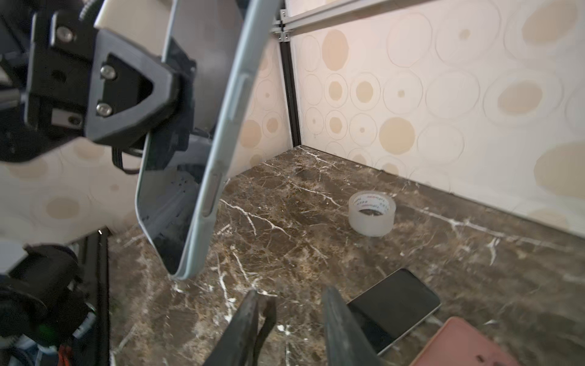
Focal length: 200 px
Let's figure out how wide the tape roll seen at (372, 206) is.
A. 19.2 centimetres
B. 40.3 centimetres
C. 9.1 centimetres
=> C
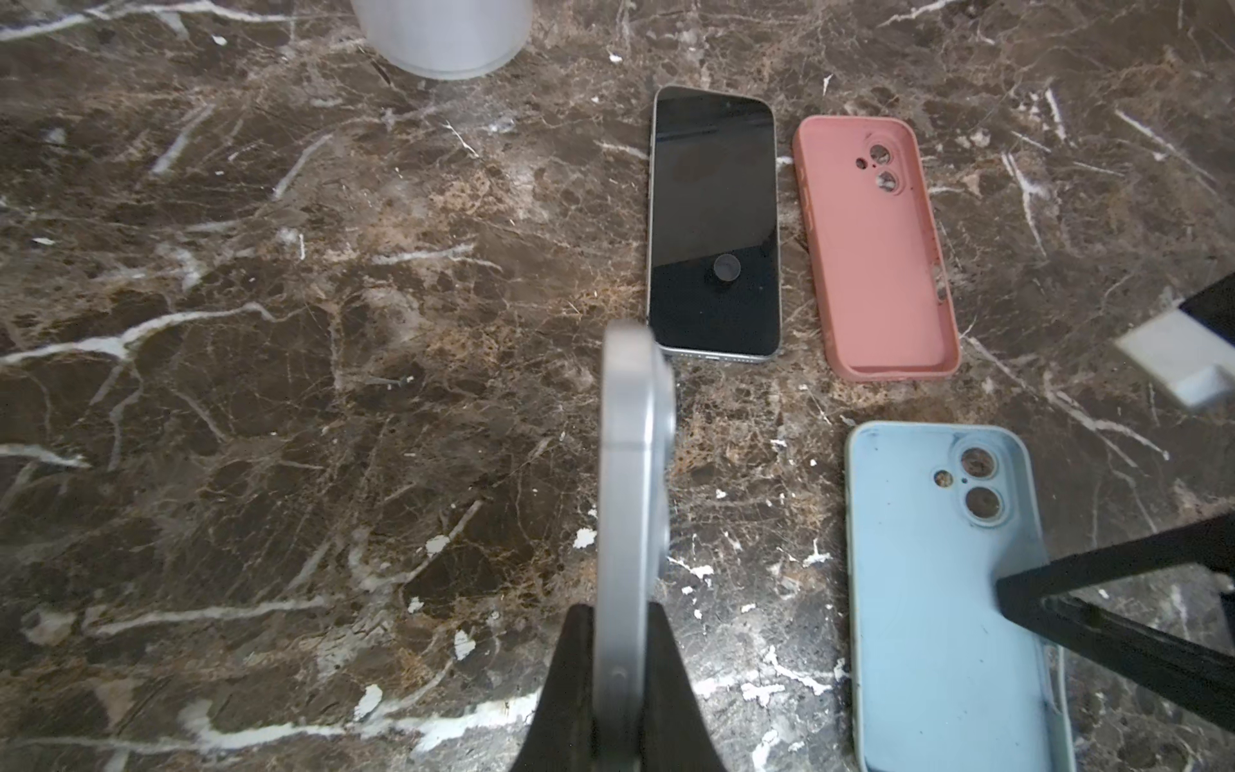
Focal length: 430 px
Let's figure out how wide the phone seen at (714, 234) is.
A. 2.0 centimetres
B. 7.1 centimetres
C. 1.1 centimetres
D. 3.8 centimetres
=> B
